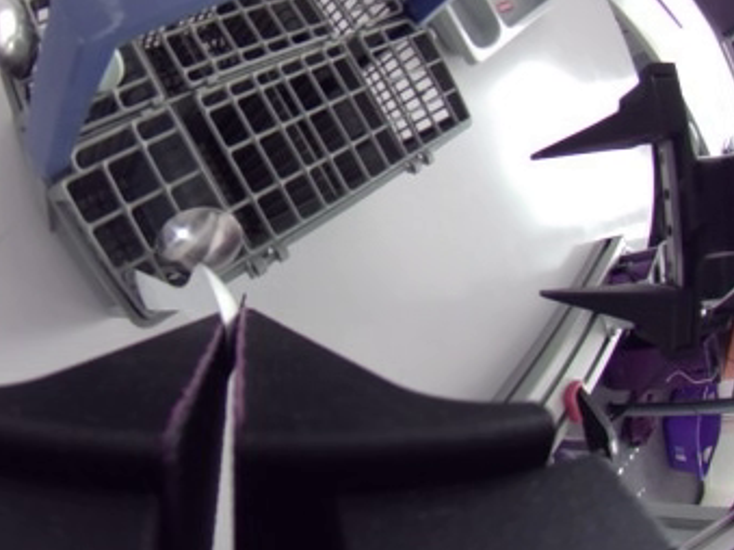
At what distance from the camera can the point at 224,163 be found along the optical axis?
0.190m

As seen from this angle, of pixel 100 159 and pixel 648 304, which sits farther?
pixel 648 304

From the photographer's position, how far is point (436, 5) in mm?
242

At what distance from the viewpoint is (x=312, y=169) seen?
21.2cm

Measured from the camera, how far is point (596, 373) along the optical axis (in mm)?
483

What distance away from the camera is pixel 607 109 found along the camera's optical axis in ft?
2.182

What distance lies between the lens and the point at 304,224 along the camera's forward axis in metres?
0.202

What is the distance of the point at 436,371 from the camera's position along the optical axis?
0.399 meters

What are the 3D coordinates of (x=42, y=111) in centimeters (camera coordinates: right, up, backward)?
(-9.0, 4.5, -11.0)

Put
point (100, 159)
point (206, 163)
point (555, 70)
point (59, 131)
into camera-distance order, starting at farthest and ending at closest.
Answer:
point (555, 70), point (206, 163), point (100, 159), point (59, 131)

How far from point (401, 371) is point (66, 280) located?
0.249m

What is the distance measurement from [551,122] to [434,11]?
0.358 metres

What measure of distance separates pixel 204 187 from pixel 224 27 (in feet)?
0.248

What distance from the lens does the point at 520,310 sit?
0.471 metres

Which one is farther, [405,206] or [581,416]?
[581,416]

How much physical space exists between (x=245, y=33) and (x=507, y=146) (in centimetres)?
35.5

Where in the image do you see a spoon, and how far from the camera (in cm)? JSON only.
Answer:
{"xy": [202, 245], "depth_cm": 15.7}

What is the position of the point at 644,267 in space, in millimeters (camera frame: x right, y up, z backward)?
(308, -5, -481)
